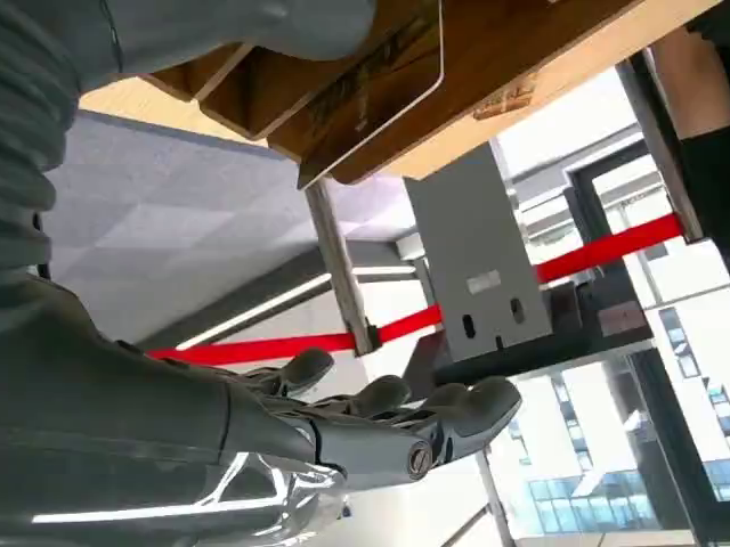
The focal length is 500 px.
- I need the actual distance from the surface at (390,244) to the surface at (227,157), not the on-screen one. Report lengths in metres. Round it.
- Approx. 2.1 meters
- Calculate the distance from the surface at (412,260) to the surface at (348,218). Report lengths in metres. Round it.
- Approx. 1.1 meters
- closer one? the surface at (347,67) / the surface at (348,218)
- The surface at (347,67)
